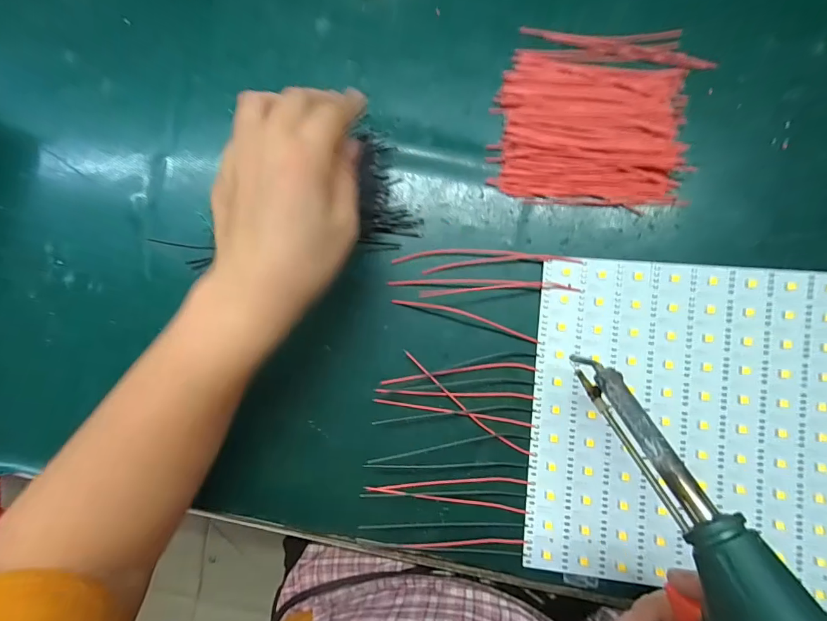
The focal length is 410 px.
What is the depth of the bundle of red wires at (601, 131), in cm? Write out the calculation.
Edges: (490, 110), (684, 110)
Actual span ≈ 13.8 cm
Span in the image = 684 - 490 = 194 px
Depth = focal length × actual span / span in the image = 410 × 13.8 / 194 = 29.2 cm
